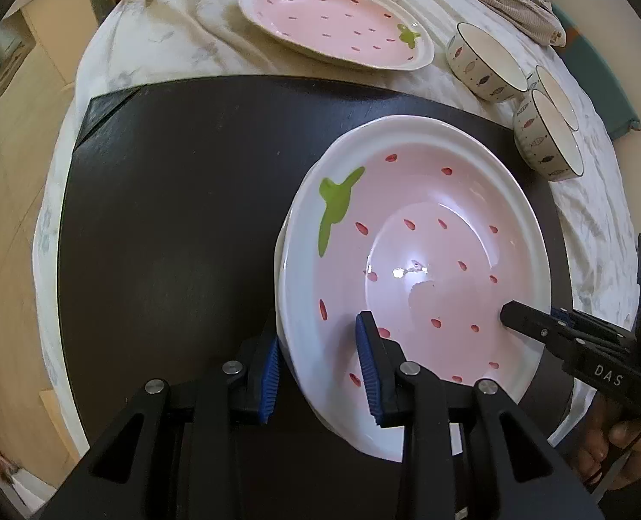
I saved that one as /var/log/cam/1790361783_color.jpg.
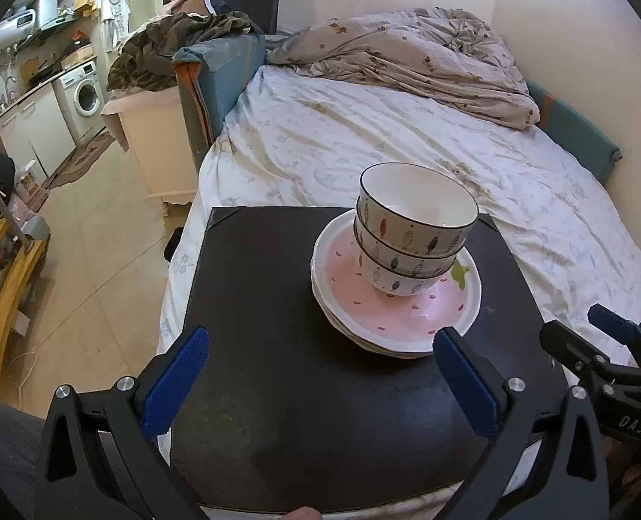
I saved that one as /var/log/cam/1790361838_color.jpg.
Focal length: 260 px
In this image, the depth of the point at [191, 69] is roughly thirty-six centimetres.
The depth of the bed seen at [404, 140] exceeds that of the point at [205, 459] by thirty-seven centimetres.
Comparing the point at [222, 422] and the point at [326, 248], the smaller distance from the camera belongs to the point at [222, 422].
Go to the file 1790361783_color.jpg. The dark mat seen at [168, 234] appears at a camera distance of twelve centimetres.
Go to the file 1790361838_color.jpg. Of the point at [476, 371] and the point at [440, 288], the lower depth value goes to the point at [476, 371].
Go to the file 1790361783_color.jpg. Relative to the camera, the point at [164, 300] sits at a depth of twelve centimetres.
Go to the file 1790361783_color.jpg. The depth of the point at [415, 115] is nineteen centimetres.
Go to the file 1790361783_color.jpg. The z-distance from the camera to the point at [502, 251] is sixteen centimetres.
